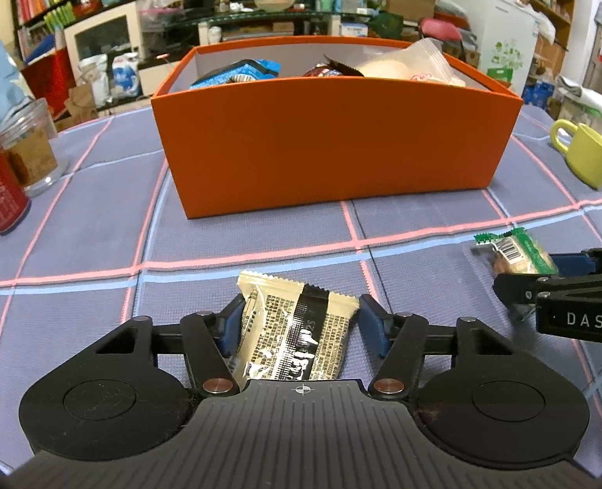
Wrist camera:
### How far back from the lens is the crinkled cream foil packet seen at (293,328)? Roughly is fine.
about 0.13 meters

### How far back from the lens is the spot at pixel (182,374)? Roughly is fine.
about 0.13 meters

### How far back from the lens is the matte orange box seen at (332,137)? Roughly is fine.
about 0.18 meters

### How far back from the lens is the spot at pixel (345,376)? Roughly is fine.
about 0.13 meters

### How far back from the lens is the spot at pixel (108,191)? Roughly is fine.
about 0.25 meters

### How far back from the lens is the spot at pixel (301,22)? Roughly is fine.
about 1.20 meters

